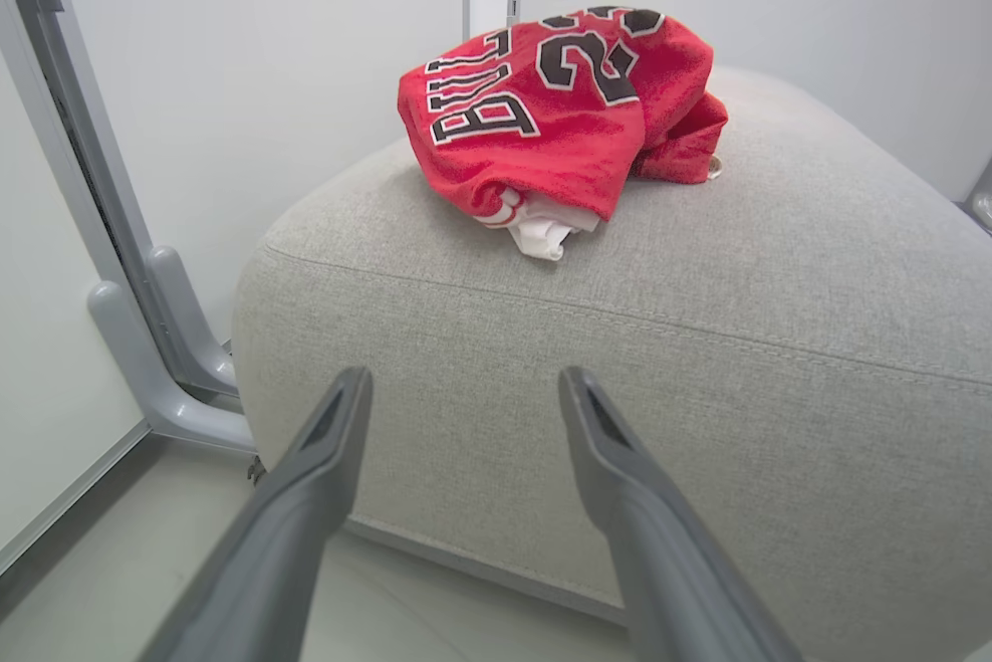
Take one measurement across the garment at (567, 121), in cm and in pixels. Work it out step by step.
Real span ≈ 18.7 cm
Edges: (436, 189), (710, 48)
Span in pixels = √((710 − 436)² + (189 − 48)²) = 308 px
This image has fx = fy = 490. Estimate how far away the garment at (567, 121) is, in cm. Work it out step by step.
Distance = focal length × real span / span in pixels = 490 × 18.7 / 308 = 29.8 cm
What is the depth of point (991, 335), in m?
0.231
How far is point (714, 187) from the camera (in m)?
0.330
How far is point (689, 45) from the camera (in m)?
0.298
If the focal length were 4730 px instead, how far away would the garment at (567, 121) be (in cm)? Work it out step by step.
Distance = focal length × real span / span in pixels = 4730 × 18.7 / 308 = 287.2 cm
